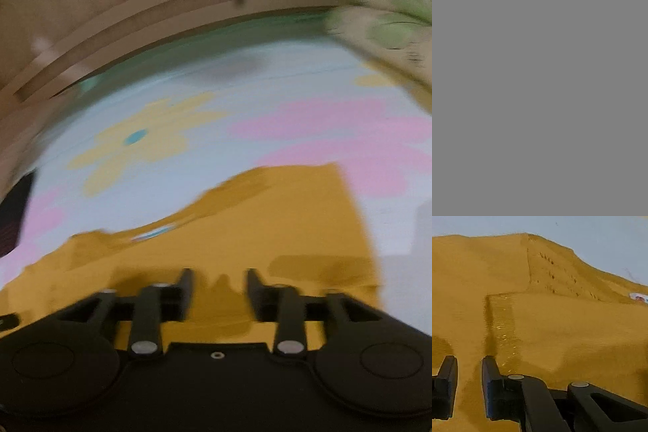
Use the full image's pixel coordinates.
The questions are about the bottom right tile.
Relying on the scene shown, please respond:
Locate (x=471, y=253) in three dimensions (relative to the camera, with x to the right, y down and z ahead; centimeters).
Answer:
(-5.2, -5.4, 21.9)

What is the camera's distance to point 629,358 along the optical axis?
0.774ft

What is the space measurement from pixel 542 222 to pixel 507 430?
0.20 meters

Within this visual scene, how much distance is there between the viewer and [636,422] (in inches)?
3.09

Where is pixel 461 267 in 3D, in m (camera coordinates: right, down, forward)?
(-0.057, -0.042, 0.209)

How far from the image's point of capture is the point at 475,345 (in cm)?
19.1

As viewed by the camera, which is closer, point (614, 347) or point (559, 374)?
point (559, 374)

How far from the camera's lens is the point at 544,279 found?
0.24m

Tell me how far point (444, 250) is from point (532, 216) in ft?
0.34

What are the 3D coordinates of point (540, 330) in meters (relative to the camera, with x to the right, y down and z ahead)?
(0.000, 0.005, 0.214)

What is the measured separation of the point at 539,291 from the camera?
231mm

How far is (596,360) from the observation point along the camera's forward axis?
0.732 feet

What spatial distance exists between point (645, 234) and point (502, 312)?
23.0 cm

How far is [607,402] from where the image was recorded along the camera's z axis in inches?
3.77

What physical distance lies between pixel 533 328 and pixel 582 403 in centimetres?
12.4

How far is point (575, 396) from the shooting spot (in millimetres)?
96

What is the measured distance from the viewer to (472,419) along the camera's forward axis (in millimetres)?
171

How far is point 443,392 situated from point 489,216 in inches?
7.80
